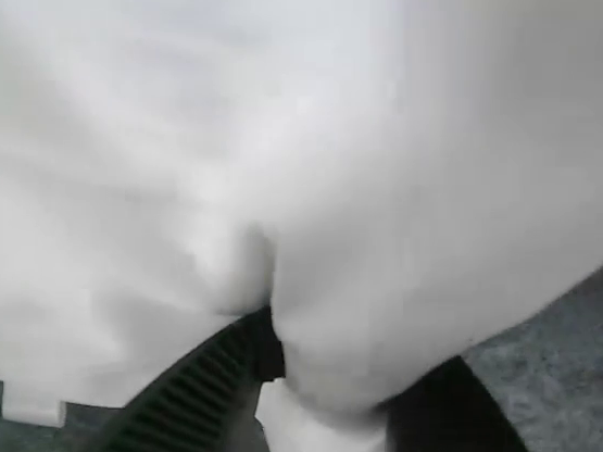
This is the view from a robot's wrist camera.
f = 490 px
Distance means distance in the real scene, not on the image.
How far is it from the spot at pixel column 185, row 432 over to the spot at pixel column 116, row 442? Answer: about 1.1 centimetres
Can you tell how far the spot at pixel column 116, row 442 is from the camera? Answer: about 8.1 centimetres
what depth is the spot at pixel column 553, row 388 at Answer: about 12.7 centimetres
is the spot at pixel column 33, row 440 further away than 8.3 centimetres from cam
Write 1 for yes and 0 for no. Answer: 1
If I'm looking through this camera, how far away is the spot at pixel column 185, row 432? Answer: about 8.5 centimetres
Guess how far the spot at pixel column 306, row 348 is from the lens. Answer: about 11.4 centimetres
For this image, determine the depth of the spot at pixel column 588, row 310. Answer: about 11.1 centimetres
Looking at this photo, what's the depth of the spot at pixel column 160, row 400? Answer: about 9.1 centimetres
